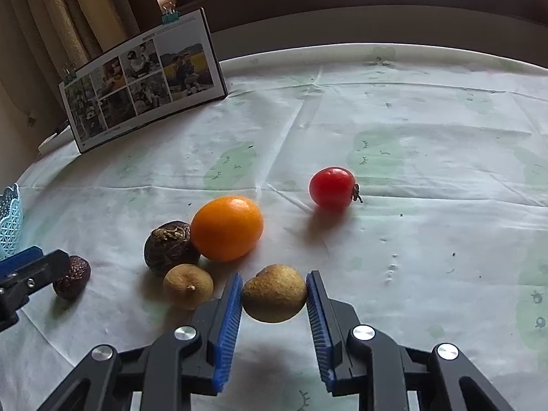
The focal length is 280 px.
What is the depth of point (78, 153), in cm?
43.1
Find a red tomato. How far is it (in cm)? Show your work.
Pixel: (333, 188)
Opposite edges: (312, 198), (355, 180)
Size in the image = sqrt((355 - 312)^2 + (198 - 180)^2) = 47 px
True size ≈ 2.9 cm
Depth = focal length * true size / size in the image = 280 * 2.9 / 47 = 17.3 cm
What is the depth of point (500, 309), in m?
0.10
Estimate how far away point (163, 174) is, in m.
0.27
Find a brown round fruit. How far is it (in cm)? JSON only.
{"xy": [168, 246], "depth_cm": 16.6}
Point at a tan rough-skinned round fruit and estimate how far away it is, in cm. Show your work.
Pixel: (275, 295)
Opposite edges: (249, 315), (300, 275)
Size in the image = sqrt((300 - 249)^2 + (315 - 275)^2) = 65 px
True size ≈ 2.7 cm
Depth = focal length * true size / size in the image = 280 * 2.7 / 65 = 11.6 cm
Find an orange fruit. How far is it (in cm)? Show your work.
Pixel: (227, 227)
Opposite edges: (199, 251), (255, 203)
Size in the image = sqrt((255 - 199)^2 + (251 - 203)^2) = 74 px
True size ≈ 4.3 cm
Depth = focal length * true size / size in the image = 280 * 4.3 / 74 = 16.3 cm
